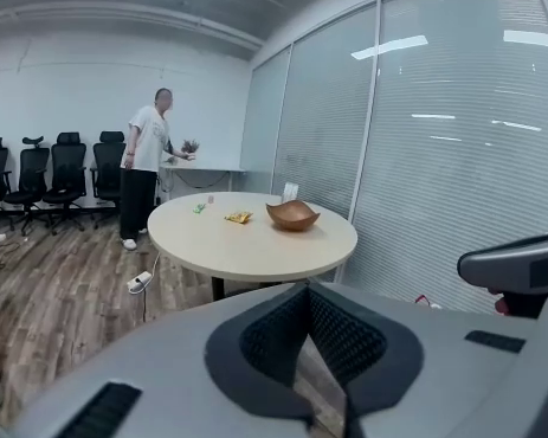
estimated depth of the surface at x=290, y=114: 160cm.
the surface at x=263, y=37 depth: 196cm.
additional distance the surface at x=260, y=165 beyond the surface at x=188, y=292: 89cm.
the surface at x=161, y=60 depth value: 188cm.
